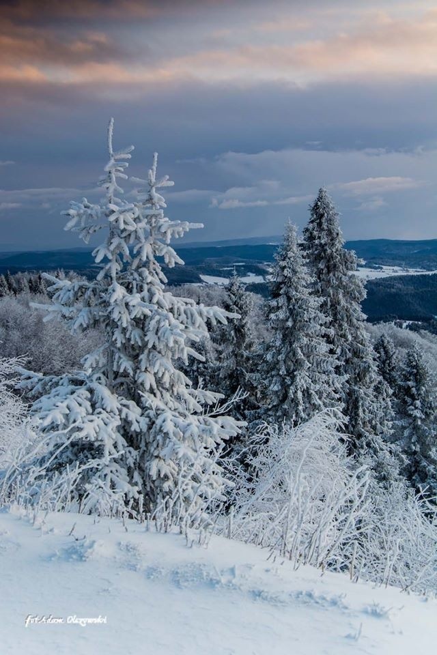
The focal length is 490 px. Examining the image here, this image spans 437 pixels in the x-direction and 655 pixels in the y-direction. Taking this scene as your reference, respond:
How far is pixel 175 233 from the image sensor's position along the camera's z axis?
9477 millimetres

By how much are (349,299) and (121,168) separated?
14.2 m

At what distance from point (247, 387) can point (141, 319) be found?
46.8ft

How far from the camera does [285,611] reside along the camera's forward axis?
3459 millimetres

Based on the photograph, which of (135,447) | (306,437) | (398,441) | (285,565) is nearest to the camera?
(285,565)

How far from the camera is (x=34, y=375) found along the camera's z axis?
9812 mm

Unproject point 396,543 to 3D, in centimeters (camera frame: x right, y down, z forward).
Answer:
(171, 207, 472)

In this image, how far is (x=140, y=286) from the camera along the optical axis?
966cm

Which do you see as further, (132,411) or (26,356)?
(26,356)

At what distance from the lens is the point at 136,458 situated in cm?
897

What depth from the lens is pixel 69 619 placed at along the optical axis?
3240 mm

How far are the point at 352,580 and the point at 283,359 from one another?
1466 cm

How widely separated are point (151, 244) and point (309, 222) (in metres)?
13.5

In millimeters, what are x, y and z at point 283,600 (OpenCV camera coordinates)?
(478, 2001, 3605)

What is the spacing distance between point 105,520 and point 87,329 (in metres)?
5.27

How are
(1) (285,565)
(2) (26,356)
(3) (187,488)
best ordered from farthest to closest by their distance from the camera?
(2) (26,356) → (3) (187,488) → (1) (285,565)

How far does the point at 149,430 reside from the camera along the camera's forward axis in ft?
29.5

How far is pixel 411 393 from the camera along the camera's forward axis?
2494 centimetres

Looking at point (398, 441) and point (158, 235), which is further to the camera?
point (398, 441)

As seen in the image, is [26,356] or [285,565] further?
[26,356]

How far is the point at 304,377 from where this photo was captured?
18.4 m

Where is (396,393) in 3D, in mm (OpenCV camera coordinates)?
(13787, 5107, 38094)

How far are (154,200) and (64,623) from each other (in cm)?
780
